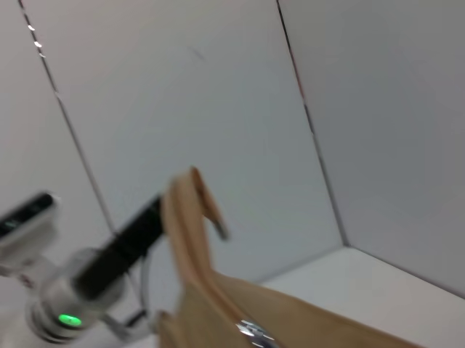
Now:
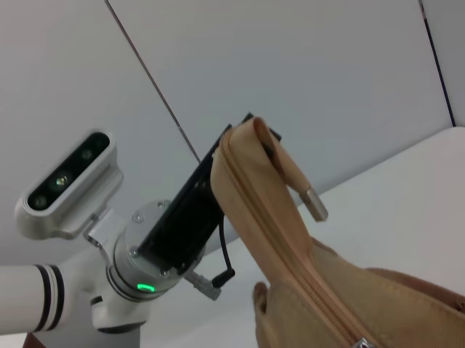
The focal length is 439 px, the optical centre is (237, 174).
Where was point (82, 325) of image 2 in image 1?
out of view
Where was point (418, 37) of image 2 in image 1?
[314, 171]
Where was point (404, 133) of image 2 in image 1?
[306, 249]
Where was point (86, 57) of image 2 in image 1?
[34, 157]
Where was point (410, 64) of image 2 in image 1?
[308, 192]
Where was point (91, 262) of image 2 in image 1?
[13, 316]
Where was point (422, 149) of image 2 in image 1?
[320, 264]
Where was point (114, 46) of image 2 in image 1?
[61, 151]
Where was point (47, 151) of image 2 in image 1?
out of view
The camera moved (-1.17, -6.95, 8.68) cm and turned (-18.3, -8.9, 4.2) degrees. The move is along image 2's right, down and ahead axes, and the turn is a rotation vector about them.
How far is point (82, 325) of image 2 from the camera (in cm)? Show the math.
In image 1: out of view, so can't triangulate
Estimated depth ≈ 78.1 cm
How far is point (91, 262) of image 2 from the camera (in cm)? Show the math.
In image 1: (13, 316)
Lens distortion: small
Corrected for the turn = (13, 316) rotated by (18.3, 8.9, -4.2) degrees = (107, 179)
Shift in y = 179 - 262 = -83 px
Pixels from centre = 179 - 174 = 5 px
Depth = (focal length × move down - pixels from centre × move ahead) / shift = (439 × (-6.95) - 5 × 8.68) / (-83) = (-3051.05 - 43.4) / (-83) = -3094.45 / (-83) = 37.3 cm
